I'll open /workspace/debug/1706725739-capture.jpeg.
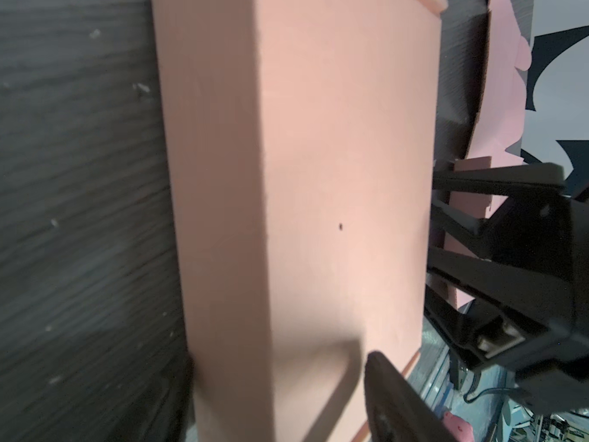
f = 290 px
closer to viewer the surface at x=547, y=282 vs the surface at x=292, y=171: The surface at x=292, y=171.
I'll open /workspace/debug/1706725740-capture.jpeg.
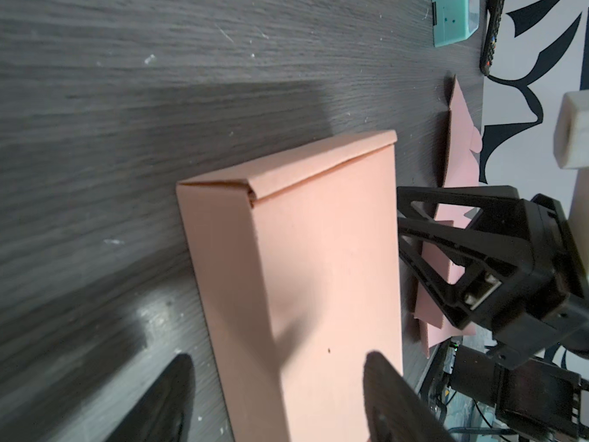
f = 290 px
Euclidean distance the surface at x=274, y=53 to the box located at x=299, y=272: 9.6 cm.
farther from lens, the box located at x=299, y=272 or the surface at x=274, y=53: The surface at x=274, y=53.
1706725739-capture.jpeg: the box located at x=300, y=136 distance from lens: 6.8 cm.
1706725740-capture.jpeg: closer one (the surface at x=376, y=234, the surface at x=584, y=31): The surface at x=376, y=234.
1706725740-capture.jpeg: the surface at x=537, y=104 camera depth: 55.1 cm.
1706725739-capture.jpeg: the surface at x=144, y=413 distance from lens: 7.0 cm.
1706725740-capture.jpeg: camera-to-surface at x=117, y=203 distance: 8.9 cm.
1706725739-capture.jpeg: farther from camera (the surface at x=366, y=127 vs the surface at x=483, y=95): The surface at x=483, y=95.
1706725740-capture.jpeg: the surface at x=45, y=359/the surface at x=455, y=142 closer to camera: The surface at x=45, y=359.
